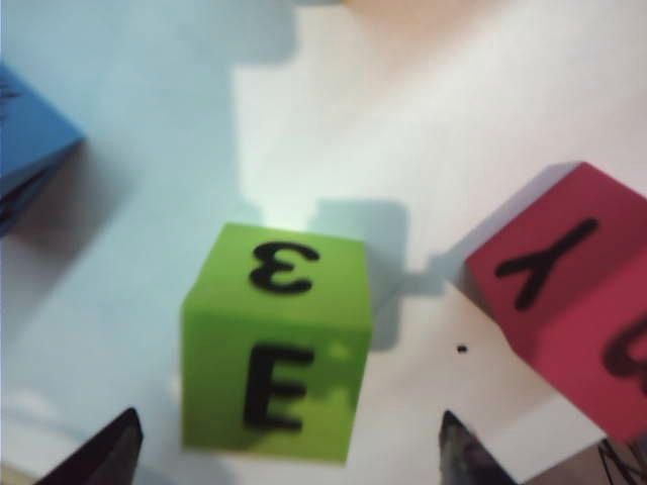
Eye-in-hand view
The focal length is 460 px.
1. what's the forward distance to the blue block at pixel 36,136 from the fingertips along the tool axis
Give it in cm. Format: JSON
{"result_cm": 6.3}
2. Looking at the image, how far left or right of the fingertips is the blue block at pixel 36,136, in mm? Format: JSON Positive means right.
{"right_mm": -74}
